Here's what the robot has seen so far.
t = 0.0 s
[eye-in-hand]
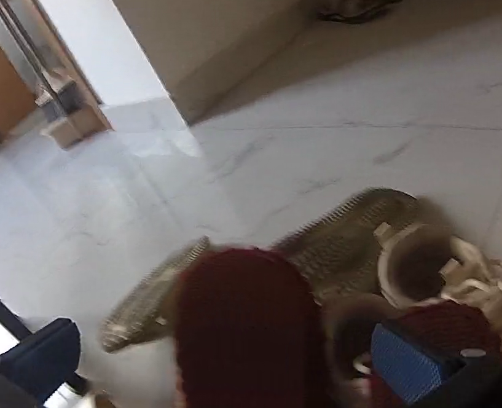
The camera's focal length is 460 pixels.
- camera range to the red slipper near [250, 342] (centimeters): 31
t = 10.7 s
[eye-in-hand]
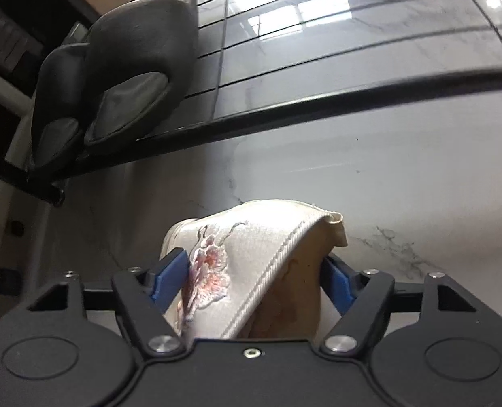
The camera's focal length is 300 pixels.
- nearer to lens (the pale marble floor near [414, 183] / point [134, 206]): pale marble floor near [414, 183]
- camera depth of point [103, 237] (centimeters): 28
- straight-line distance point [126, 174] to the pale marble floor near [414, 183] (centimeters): 27
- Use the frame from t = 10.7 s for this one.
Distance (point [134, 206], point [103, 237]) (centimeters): 5
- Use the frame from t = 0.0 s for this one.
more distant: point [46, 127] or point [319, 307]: point [46, 127]
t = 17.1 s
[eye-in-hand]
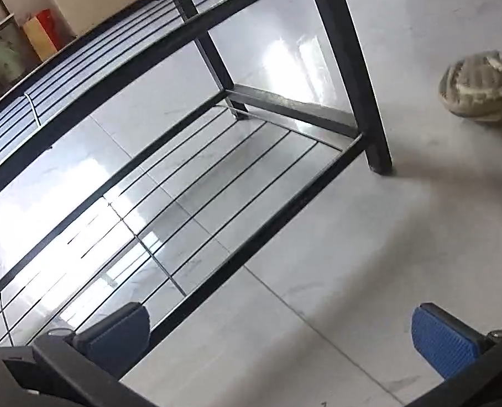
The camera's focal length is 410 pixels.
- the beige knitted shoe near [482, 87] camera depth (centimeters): 36
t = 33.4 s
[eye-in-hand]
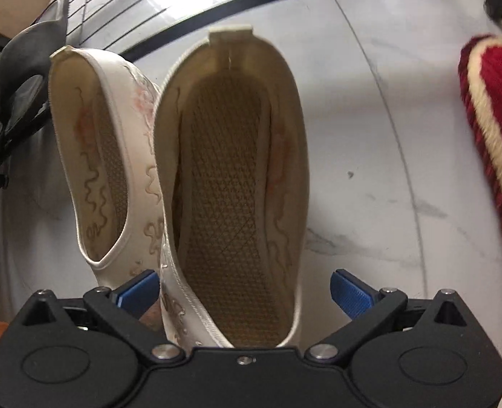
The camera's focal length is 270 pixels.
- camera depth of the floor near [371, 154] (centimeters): 17
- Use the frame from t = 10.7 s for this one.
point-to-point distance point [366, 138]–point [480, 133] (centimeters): 9
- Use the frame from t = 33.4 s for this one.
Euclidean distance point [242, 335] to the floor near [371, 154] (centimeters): 14
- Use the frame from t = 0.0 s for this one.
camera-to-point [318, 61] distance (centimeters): 107
